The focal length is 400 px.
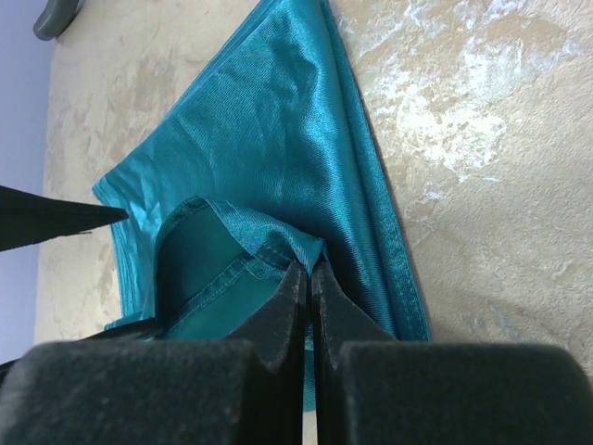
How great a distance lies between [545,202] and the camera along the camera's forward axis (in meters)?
0.101

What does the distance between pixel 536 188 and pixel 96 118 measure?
1.281 ft

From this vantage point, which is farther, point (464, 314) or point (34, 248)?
point (34, 248)

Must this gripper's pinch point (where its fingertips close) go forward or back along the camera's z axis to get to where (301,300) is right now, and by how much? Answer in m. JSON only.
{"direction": "back", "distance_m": 0.045}

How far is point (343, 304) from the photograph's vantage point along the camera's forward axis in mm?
100

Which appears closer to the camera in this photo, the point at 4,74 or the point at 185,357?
the point at 185,357

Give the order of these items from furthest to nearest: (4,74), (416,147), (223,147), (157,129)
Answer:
(4,74), (157,129), (223,147), (416,147)

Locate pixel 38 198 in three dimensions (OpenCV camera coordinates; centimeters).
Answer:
(-12.0, -1.1, 19.2)

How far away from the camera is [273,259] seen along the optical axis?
15.6 centimetres

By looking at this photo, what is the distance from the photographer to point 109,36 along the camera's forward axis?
0.371 meters

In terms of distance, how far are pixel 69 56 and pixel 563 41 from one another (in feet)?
1.721

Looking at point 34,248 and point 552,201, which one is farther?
point 34,248

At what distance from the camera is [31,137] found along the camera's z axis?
58.2 cm

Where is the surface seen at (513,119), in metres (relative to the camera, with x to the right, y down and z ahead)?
(0.060, -0.028, 0.108)

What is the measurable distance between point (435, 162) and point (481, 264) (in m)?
0.034

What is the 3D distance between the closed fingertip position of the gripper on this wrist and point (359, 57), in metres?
0.082

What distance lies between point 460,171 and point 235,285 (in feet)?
0.382

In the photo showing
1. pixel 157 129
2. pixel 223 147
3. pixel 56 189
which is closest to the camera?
pixel 223 147

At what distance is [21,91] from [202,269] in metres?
0.533

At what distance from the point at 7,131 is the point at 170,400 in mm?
673

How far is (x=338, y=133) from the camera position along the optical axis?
147 mm

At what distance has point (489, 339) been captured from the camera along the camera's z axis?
109mm

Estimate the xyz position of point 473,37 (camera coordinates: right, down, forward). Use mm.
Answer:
(52, -55, 117)

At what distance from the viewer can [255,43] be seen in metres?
0.188

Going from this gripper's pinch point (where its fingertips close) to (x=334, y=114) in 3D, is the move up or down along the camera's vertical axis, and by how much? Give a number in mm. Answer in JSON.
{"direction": "up", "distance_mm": 58}

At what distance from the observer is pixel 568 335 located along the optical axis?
0.095 m

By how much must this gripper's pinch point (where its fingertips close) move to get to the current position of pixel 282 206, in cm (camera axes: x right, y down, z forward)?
(-1.1, -2.4, 2.0)
